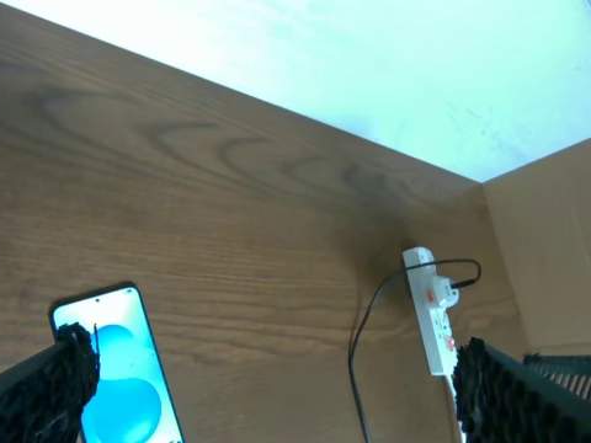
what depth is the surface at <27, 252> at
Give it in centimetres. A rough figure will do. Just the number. 32
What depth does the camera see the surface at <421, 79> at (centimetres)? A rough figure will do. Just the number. 60
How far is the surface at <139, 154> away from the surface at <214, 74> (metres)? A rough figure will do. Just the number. 0.17
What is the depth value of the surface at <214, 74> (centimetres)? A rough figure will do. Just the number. 52
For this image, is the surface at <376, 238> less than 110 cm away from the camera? yes
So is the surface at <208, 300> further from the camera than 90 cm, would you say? no
